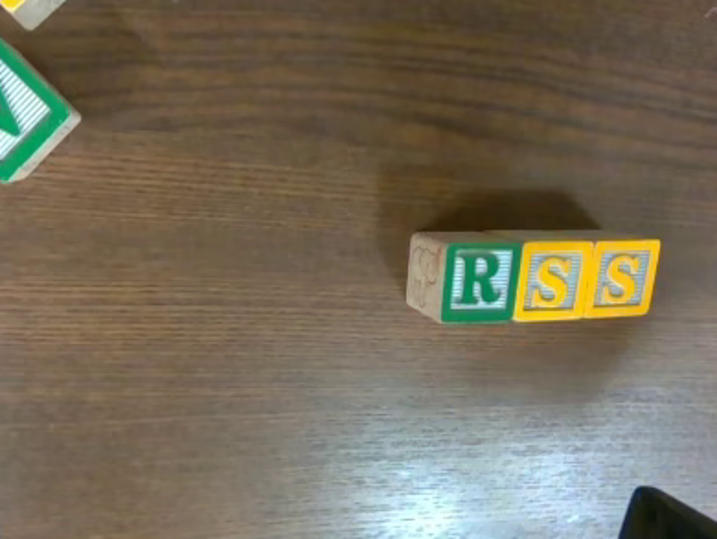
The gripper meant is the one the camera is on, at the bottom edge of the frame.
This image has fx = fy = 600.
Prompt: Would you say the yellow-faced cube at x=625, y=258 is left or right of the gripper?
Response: Hmm, right.

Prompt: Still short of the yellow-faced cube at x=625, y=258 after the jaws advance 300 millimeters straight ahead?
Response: no

